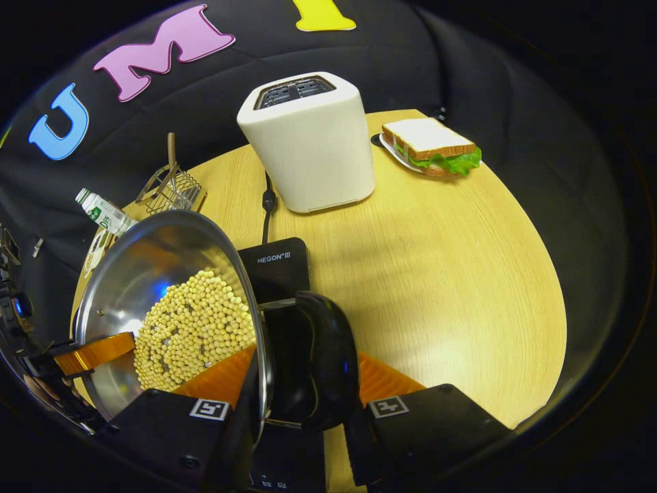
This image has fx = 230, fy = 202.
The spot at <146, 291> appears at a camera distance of 7.5 inches.
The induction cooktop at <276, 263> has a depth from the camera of 7.8 inches.
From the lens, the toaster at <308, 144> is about 7.2 inches away.
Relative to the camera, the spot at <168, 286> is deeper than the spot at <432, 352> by 1.5 inches.
